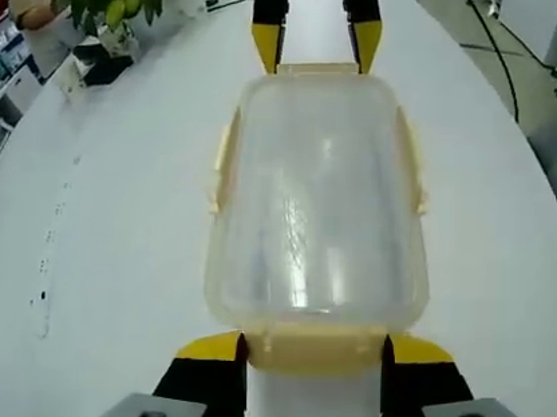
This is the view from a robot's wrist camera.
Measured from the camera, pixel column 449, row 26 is 170.9 cm away.
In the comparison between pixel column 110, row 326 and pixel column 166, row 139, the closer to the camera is pixel column 110, row 326.
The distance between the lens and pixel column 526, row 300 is 15.0 cm.
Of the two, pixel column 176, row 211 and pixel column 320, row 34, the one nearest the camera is pixel column 176, row 211.
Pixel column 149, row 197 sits 27.8 cm from the camera.
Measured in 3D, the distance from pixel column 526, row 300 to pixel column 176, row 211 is 32.0 cm.
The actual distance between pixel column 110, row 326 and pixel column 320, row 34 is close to 46.8 cm.
